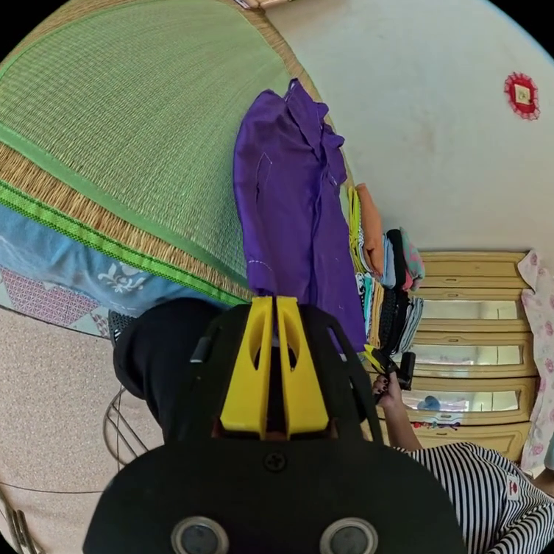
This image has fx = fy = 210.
Please tell me the depth of pixel x=456, y=360 as seen from the camera. 1.156 m.
Pixel x=215, y=235 — depth? 0.249 m.
Range to pixel x=458, y=286? 1.326 m.
How far off is pixel x=146, y=201 from whoever took this picture? 0.178 m.
